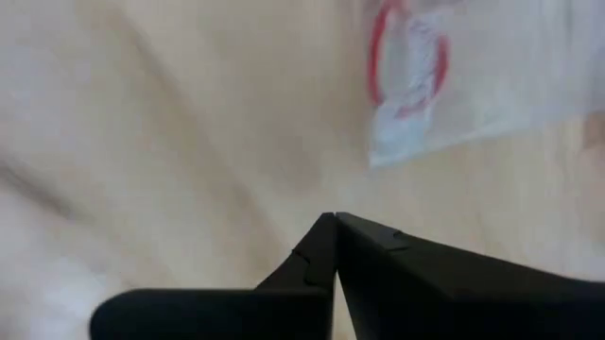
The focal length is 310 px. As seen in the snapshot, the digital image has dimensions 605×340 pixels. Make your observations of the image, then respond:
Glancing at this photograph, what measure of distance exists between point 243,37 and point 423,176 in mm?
87

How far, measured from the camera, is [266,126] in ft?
0.346

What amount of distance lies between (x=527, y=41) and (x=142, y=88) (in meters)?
0.131

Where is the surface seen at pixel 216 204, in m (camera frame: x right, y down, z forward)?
(-0.033, 0.012, 0.116)

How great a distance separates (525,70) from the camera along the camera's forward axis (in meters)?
0.113

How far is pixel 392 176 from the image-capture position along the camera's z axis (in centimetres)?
12.4

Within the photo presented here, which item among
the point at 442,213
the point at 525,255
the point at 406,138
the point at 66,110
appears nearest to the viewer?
the point at 66,110

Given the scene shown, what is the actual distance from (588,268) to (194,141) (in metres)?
0.228

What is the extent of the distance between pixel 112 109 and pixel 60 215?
0.046 m

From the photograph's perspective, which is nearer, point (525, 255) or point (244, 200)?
point (244, 200)

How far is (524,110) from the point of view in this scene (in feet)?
0.396

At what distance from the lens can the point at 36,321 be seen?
0.418 feet

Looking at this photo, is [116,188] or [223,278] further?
[223,278]

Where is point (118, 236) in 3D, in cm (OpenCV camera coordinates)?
(-7.0, 2.4, 11.5)

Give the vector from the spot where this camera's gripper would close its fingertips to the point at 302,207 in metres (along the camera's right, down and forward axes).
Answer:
(-0.011, -0.004, 0.015)

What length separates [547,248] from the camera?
164 millimetres

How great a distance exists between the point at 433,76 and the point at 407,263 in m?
0.074

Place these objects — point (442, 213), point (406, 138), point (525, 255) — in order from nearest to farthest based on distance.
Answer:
point (406, 138) → point (442, 213) → point (525, 255)

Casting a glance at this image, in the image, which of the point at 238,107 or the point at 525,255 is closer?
the point at 238,107

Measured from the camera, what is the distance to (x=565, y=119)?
126mm

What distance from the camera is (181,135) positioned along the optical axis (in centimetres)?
10.2

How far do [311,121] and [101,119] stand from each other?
67 millimetres

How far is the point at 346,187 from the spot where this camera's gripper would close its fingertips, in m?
0.020

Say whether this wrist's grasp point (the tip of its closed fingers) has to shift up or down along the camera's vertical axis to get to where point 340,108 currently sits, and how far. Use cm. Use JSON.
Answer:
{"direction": "up", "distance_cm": 4.1}

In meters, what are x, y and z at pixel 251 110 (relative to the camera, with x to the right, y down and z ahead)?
(-0.017, -0.020, 0.102)

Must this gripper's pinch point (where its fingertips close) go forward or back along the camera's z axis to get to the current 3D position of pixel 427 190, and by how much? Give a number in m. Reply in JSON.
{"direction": "forward", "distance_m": 0.022}

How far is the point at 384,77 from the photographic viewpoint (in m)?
0.105
